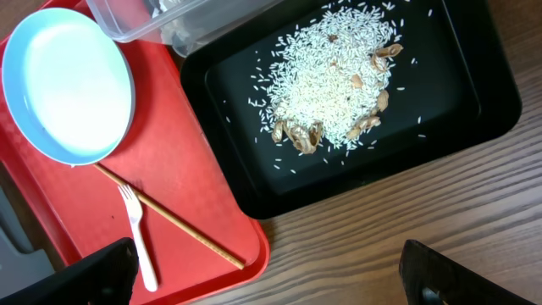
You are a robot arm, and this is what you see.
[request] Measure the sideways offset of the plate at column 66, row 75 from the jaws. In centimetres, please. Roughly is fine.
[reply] My estimate is 26 centimetres to the left.
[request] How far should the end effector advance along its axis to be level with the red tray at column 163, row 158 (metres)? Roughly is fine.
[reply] It's 0.24 metres.
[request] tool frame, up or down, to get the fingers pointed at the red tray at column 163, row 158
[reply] To aim directly at the red tray at column 163, row 158, the end effector must shift, in its own frame, down.
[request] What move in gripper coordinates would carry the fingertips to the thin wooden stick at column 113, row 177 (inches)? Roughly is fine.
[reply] Shift 8 inches to the left, 4 inches down and 10 inches forward.
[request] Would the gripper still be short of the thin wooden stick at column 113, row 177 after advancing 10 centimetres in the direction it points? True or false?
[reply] True.
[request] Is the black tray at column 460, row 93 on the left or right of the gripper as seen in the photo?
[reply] right
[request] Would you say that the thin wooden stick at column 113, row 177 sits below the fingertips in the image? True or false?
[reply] False.
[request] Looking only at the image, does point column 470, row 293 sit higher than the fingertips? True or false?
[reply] False.
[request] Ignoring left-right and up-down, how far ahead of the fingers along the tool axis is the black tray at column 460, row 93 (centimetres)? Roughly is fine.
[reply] It's 19 centimetres.
